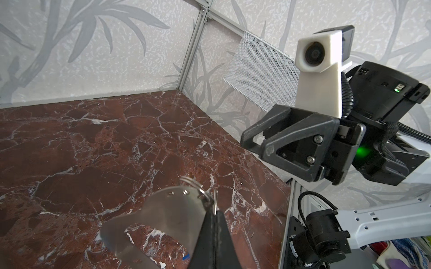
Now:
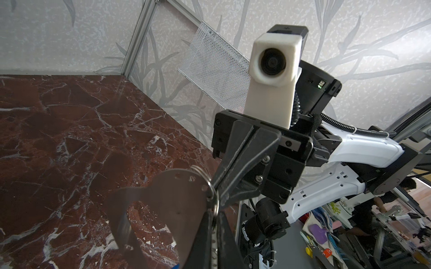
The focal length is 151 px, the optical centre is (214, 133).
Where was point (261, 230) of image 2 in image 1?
[312, 247]
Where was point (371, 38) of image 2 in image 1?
out of view
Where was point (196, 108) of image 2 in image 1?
[240, 114]
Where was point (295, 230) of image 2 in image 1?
[366, 260]
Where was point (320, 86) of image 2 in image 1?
moved
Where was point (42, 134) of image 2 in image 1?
[124, 138]
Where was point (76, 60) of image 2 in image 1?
[145, 81]
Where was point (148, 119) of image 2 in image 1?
[197, 126]
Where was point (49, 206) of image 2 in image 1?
[127, 192]
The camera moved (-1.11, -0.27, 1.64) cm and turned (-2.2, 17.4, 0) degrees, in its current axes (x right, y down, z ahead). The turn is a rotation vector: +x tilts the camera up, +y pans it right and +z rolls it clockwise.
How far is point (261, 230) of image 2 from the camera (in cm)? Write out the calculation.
In image 1: (312, 247)
Lens distortion: small, but non-square pixels can throw off triangulation
Depth by eye ≈ 42.0 cm
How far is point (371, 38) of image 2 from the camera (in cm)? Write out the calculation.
In image 1: out of view, so can't triangulate
Depth by eye ≈ 50.4 cm
